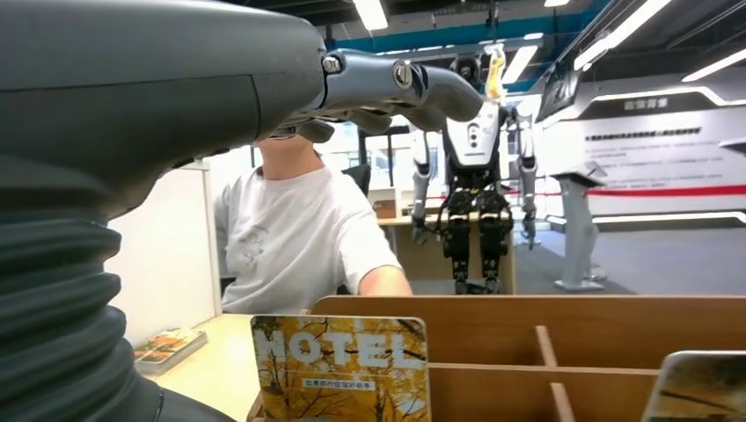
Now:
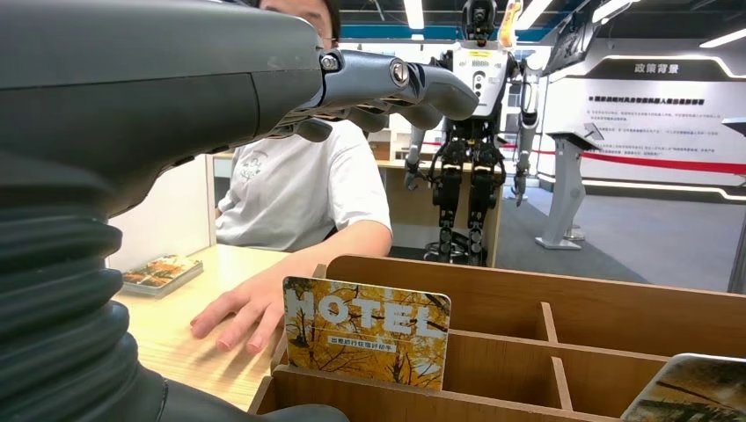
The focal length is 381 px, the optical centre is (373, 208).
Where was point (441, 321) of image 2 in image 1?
[417, 348]
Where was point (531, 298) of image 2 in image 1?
[525, 323]
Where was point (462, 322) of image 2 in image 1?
[454, 357]
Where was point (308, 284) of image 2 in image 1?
[276, 322]
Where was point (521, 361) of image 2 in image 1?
[519, 392]
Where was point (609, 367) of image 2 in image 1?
[616, 388]
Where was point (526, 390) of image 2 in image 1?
out of view
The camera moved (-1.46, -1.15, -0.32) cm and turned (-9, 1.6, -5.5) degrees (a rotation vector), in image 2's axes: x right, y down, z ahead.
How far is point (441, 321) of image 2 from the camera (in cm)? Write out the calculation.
In image 1: (417, 348)
Lens distortion: small
Without the rotation = (417, 348) rotated by (9, -1.6, 5.5) degrees = (394, 286)
Disparity in x = 394 - 441 = -47 px
Pixels from centre = 394 - 373 = 21 px
Depth = (focal length × move right - pixels from centre × move ahead) / disparity = (381 × (-1.46) - 21 × (-0.32)) / (-47) = (-556.26 - (-6.72)) / (-47) = -549.54 / (-47) = 11.7 cm
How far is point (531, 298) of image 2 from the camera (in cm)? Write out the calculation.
In image 1: (525, 323)
Lens distortion: small
Without the rotation = (525, 323) rotated by (9, -1.6, 5.5) degrees = (499, 272)
Disparity in x = 499 - 531 = -32 px
Pixels from centre = 499 - 373 = 126 px
Depth = (focal length × move right - pixels from centre × move ahead) / disparity = (381 × (-1.46) - 126 × (-0.32)) / (-32) = (-556.26 - (-40.32)) / (-32) = -515.94 / (-32) = 16.1 cm
